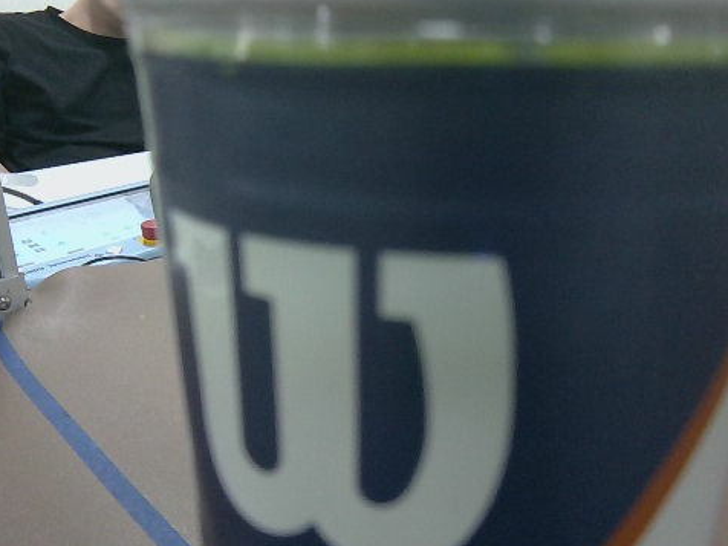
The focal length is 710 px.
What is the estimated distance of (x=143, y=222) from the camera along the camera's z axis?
2.618ft

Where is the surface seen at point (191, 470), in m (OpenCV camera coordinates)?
(-0.082, 0.094, 0.335)

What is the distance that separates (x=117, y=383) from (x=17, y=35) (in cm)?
110.3

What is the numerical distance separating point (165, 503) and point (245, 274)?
21.4cm

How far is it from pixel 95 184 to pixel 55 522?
2.726 ft

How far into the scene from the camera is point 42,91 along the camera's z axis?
1279 mm

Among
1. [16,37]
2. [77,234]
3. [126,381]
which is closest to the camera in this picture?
[126,381]

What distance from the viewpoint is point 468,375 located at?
128mm

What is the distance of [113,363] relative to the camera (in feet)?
1.383

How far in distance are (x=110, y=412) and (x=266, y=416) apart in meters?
0.267

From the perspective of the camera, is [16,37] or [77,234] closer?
[77,234]

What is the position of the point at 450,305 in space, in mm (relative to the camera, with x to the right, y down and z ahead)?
(15, 6, 126)

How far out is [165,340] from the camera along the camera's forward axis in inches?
17.63

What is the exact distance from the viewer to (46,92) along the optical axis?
4.209 ft

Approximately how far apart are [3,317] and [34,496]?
18.4 centimetres

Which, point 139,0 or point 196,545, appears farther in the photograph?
point 196,545

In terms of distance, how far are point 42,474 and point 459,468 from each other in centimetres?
26.8

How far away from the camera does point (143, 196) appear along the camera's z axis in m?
0.935

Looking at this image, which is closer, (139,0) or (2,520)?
(139,0)

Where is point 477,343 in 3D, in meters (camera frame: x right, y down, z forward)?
(0.020, 0.013, 0.127)

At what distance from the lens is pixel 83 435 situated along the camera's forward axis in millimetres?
358

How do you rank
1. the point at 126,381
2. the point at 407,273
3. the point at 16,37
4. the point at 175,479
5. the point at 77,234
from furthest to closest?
the point at 16,37 > the point at 77,234 > the point at 126,381 > the point at 175,479 > the point at 407,273

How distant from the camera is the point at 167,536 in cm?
29.7
